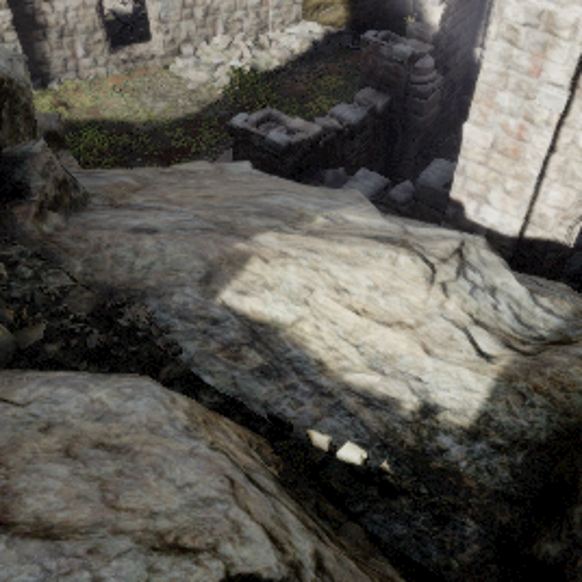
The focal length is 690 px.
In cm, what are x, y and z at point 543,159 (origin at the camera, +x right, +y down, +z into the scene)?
(379, -197, 1005)

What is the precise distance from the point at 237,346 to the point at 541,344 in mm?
2468

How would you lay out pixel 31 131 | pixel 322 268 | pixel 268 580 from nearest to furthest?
pixel 268 580, pixel 322 268, pixel 31 131

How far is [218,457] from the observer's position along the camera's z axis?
3807mm

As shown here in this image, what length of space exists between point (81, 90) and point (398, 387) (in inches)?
873

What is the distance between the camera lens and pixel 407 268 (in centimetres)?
607

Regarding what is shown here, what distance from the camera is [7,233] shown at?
606cm

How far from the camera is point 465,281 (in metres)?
6.19

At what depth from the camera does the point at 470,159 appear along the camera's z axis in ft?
35.4

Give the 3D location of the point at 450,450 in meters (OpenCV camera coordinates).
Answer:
(1.11, 1.09, 4.75)

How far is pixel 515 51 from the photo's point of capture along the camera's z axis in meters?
9.31

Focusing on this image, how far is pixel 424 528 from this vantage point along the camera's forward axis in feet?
14.3

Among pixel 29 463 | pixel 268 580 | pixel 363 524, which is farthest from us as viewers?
pixel 363 524

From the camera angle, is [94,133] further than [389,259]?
Yes

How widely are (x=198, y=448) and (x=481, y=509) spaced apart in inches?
74.1

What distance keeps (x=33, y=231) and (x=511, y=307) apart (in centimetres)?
433

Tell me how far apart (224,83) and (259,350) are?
66.5 ft

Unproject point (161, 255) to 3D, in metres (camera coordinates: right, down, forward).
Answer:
(-1.08, -0.31, 6.00)

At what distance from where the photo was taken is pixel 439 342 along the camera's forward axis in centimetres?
554

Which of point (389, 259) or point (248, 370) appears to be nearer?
point (248, 370)

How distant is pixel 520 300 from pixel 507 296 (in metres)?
0.16

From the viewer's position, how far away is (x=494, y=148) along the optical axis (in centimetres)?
1042

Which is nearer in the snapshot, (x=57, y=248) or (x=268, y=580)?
(x=268, y=580)
